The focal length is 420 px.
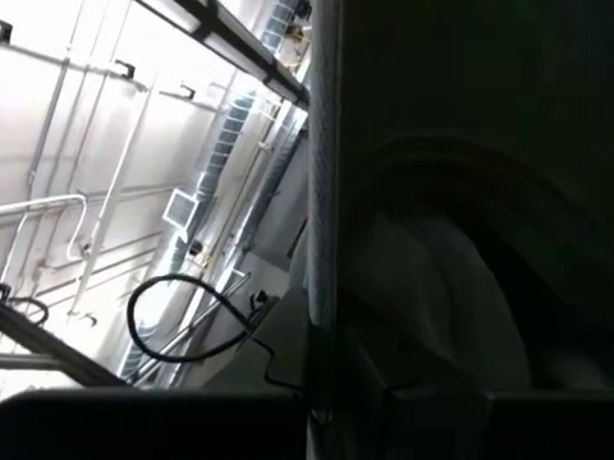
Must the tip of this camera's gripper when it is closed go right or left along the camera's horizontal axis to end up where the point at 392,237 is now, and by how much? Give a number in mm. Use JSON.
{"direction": "right", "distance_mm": 28}

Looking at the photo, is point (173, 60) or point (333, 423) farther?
point (173, 60)

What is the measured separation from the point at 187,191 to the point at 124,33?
5.507ft

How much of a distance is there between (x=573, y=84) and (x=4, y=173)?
108.46 inches

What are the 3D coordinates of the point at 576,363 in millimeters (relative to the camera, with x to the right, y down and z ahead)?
(98, 49, 158)

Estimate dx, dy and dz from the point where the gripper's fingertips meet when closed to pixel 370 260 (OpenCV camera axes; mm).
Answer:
(19, -9, 30)

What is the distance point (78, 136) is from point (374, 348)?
301.6 centimetres

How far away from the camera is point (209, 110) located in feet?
13.034

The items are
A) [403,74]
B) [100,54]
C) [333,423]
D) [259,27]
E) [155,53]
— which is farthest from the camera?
[259,27]

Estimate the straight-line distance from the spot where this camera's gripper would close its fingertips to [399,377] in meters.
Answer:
0.050

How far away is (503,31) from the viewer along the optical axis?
162 mm

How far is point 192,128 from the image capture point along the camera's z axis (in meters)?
3.818

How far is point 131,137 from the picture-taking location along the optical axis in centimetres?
304.2

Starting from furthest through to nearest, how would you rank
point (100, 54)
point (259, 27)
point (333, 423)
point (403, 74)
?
point (259, 27), point (100, 54), point (403, 74), point (333, 423)

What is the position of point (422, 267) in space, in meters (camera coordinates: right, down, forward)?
(0.039, 0.013, 0.144)

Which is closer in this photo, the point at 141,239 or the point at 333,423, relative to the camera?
the point at 333,423

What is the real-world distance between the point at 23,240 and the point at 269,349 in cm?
313.2

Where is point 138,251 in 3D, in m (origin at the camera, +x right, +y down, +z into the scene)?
(-1.679, 0.211, 3.975)

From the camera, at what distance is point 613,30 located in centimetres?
16.2

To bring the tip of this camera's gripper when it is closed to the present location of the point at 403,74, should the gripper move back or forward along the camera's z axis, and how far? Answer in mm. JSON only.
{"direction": "forward", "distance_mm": 47}

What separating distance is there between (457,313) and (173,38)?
333.9cm

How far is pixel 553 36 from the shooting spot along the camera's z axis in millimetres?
164

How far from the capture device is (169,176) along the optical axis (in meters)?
3.886

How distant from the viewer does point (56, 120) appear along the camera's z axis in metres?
2.370

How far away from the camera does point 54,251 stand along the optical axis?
2893 millimetres

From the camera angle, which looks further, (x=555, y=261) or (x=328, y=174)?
(x=555, y=261)

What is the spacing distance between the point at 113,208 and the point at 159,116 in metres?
0.840
